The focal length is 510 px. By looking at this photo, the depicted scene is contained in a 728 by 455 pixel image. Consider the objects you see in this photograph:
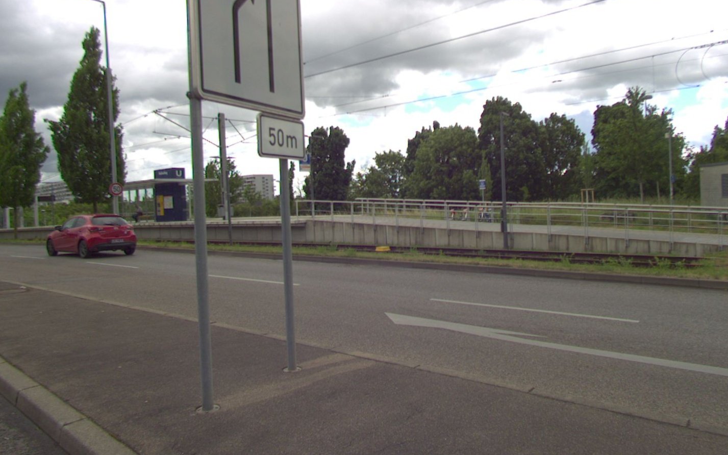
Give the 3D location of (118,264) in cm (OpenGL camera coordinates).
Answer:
(-725, -105, -1532)

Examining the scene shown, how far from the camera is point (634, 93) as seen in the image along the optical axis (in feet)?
99.1

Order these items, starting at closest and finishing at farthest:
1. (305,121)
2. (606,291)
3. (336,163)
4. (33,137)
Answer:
(305,121) < (606,291) < (33,137) < (336,163)

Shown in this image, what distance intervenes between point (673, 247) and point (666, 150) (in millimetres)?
16043

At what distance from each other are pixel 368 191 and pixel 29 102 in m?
24.5

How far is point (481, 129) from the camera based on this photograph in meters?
44.0

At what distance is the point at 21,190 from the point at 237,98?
116ft

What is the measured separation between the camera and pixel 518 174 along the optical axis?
4170 cm

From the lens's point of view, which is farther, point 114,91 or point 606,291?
point 114,91

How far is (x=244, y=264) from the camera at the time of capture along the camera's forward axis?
14.3 metres

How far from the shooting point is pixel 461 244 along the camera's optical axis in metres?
19.0

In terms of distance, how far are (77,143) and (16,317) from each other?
69.4 feet

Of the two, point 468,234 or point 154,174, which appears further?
point 154,174

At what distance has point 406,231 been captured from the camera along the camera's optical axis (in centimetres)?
2067

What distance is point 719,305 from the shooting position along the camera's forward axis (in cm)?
704

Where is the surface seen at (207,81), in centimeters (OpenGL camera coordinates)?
(-104, 95, -338)

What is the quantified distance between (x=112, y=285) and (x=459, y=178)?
1383 inches

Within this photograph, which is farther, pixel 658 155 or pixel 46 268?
pixel 658 155

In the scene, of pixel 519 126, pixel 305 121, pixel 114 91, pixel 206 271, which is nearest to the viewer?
pixel 305 121

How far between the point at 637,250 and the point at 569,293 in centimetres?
846

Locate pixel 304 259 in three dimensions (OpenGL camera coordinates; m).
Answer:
(-1.68, -0.90, -14.62)

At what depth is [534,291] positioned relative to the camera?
8731 mm

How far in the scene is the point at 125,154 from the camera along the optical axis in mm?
26506
